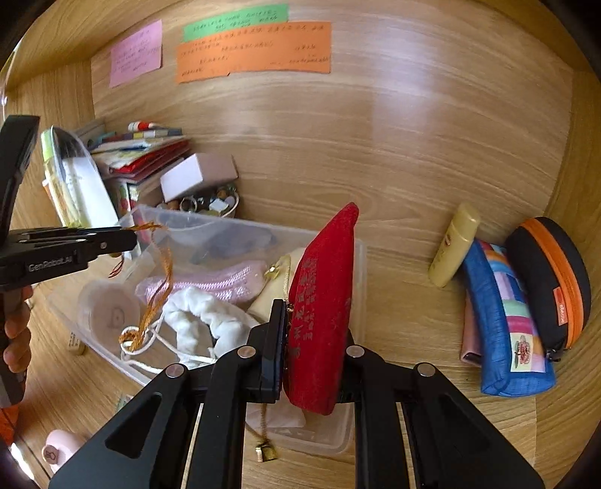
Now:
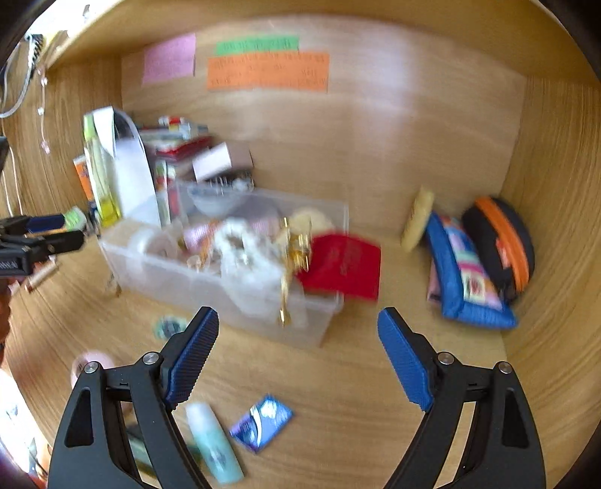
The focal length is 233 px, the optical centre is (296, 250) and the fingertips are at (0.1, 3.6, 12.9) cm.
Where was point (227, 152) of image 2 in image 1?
[198, 166]
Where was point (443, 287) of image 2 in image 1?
[484, 346]
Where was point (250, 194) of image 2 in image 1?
[230, 220]
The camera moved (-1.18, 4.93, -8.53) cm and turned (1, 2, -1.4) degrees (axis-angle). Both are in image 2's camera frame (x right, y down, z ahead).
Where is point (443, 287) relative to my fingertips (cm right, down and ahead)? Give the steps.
In image 1: (484, 346)
Lens distortion: too large to triangulate
Depth by eye ≈ 22.0 cm
Right of the camera ≈ 16.3 cm
Down from the camera ≈ 4.1 cm
Offset = (right, down, depth) - fingertips = (16.3, 4.1, 22.0) - (0.1, 3.6, 12.9) = (16.2, 0.5, 9.1) cm
Would closing now pinch that exact spot? no
